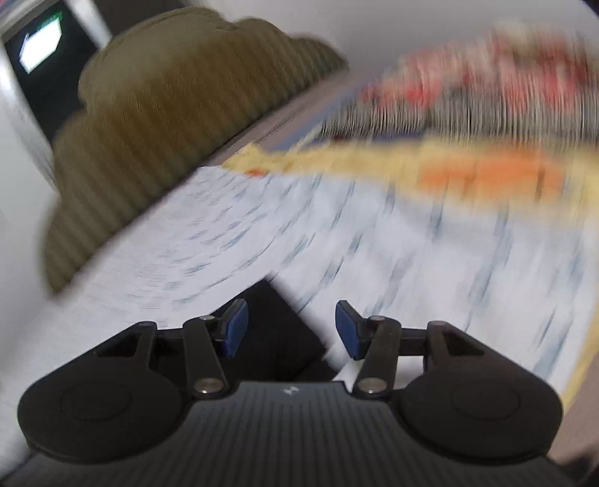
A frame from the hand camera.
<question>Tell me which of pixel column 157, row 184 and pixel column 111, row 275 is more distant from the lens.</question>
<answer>pixel column 157, row 184</answer>
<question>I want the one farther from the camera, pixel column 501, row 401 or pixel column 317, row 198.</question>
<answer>pixel column 317, row 198</answer>
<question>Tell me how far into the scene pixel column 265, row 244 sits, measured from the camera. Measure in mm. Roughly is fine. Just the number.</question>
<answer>333</answer>
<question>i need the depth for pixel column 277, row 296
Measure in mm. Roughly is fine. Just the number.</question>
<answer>248</answer>
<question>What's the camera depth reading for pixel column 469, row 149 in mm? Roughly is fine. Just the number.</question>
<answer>277</answer>
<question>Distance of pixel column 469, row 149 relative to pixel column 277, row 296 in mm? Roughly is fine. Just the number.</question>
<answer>283</answer>
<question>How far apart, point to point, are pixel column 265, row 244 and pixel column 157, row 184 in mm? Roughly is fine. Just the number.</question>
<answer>992</answer>
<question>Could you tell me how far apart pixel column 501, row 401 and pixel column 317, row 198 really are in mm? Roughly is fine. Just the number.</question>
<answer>319</answer>
